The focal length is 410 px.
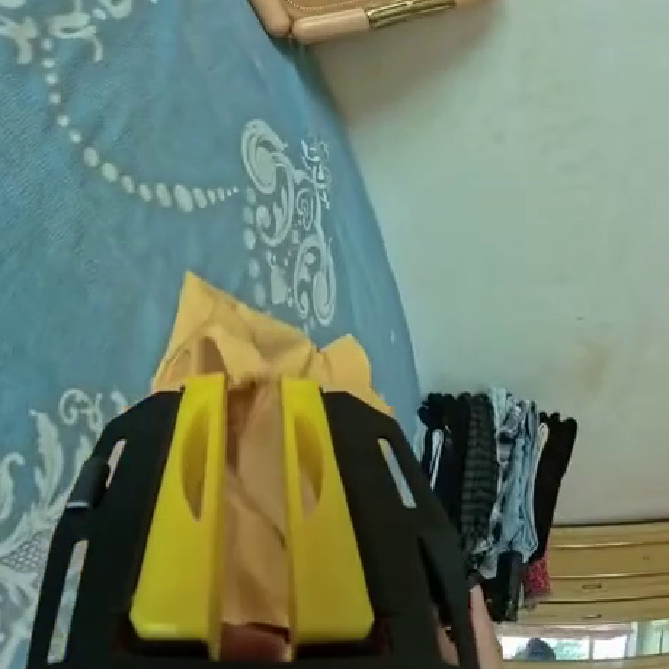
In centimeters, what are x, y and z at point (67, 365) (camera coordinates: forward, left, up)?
(21.5, 16.3, -1.5)

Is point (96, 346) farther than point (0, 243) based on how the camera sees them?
Yes

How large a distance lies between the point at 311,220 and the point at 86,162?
0.42m

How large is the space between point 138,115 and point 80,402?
0.804ft

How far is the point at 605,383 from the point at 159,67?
160.2 centimetres

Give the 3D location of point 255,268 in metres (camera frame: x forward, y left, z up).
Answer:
(0.457, 0.088, 0.076)

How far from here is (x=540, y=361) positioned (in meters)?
1.33

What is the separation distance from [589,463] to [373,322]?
1579mm

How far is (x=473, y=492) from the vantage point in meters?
1.16

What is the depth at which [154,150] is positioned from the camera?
315mm

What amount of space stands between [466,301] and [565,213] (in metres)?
0.39

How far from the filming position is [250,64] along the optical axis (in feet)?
1.65

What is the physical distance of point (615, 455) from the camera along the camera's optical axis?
1.67 m

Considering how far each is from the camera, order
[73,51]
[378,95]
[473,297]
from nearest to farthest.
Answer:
[73,51], [378,95], [473,297]

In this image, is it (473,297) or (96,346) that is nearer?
(96,346)

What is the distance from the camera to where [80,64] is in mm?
237

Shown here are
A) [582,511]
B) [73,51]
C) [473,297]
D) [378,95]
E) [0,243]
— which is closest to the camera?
[0,243]

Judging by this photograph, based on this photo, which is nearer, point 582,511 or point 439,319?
point 439,319

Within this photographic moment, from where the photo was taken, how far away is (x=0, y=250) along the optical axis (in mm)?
177

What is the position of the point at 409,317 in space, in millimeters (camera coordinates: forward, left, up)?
(1278, -234, 55)

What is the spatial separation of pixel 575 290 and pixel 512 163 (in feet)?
1.44

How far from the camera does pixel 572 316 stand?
3.868 feet

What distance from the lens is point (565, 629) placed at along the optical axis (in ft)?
5.99
